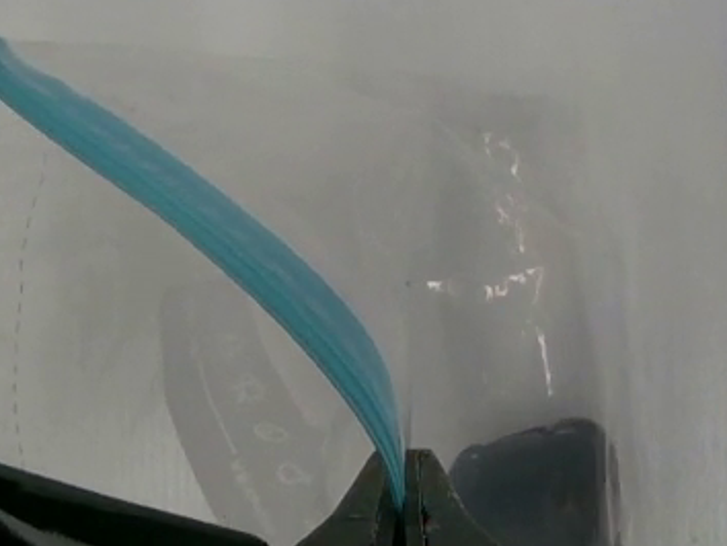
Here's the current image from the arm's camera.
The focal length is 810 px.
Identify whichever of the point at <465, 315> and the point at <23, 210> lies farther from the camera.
point at <23, 210>

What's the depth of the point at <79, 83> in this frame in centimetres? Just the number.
35.6

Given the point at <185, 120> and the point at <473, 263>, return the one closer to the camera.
point at <473, 263>

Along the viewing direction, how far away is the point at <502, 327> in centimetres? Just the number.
28.1

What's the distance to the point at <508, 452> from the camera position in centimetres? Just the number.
26.6

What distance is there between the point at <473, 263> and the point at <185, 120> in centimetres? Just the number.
13.3

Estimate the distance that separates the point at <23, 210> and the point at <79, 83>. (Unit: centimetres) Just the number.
5.9

